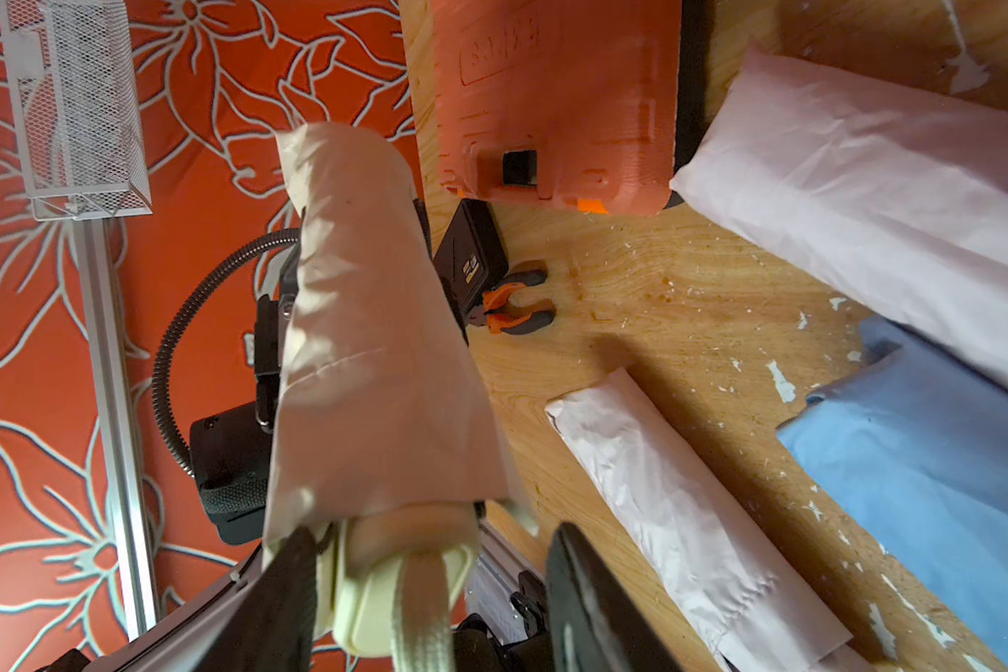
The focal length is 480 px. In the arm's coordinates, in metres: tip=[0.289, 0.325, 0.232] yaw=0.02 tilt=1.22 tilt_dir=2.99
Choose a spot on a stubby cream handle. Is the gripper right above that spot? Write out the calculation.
Stubby cream handle: at (373, 603)
Going straight down, the gripper lands at: (439, 551)
Offset right in the picture ≈ 0.000 m
Offset up in the picture ≈ -0.008 m
Picture right, in the arm's axes = (cos(yaw), sin(yaw)) = (cos(0.02), sin(0.02)) = (1.000, 0.020)
Picture up, in the arm's axes = (-sin(yaw), cos(yaw)) = (-0.020, 1.000)
Move = offset right · picture right + offset up · picture up = 0.000 · (1.000, 0.020) + (-0.008) · (-0.020, 1.000) = (0.000, -0.008) m
Target = tip + move = (0.289, 0.325) + (0.000, -0.008) = (0.289, 0.317) m
Length of the move = √(0.000² + (-0.008)²) = 0.008 m
Lined up (within 0.02 m)? 0.008 < 0.02, so yes
